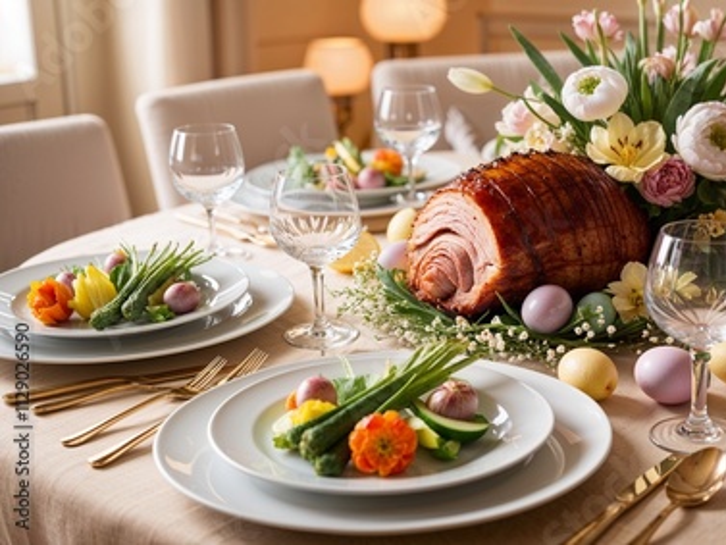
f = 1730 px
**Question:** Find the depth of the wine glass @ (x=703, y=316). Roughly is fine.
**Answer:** 117 cm

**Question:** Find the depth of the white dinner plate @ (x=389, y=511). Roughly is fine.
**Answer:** 109 cm

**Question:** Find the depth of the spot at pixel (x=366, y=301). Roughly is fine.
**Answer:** 147 cm

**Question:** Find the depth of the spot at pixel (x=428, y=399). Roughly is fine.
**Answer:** 118 cm

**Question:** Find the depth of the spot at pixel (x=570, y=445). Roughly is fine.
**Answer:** 116 cm

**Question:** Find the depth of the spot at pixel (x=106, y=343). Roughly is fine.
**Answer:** 135 cm

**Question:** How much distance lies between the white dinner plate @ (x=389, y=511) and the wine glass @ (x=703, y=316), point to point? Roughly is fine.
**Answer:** 25 cm

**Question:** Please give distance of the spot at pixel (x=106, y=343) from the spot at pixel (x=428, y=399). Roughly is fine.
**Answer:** 31 cm

